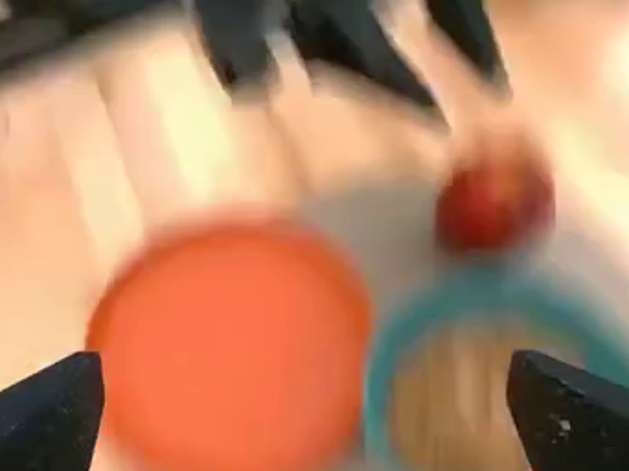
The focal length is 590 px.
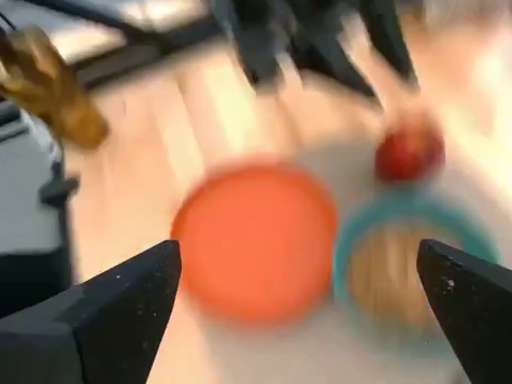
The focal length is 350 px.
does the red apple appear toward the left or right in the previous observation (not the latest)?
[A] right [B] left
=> A
